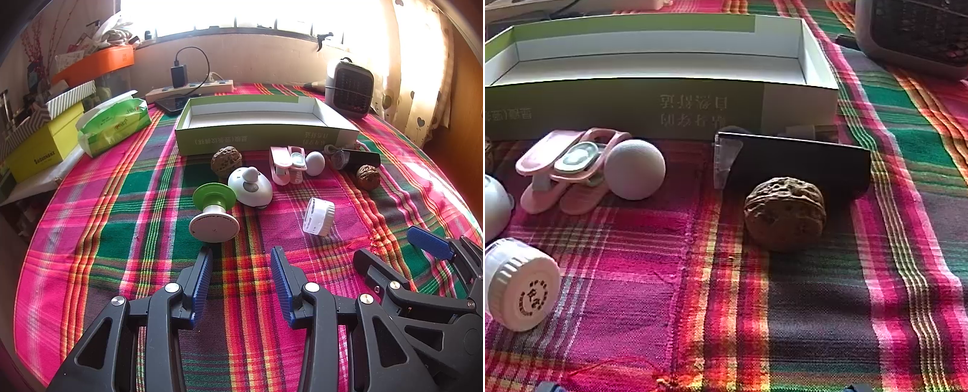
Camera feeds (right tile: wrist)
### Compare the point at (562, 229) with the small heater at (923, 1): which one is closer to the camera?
the point at (562, 229)

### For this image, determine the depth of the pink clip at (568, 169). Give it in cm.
About 17.0 centimeters.

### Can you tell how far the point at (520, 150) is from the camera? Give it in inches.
Estimated at 8.8 inches.

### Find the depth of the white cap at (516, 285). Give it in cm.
It's 12.0 centimeters away.

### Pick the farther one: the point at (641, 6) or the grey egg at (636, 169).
The point at (641, 6) is further away.

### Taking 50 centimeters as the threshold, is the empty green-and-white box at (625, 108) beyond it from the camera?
no

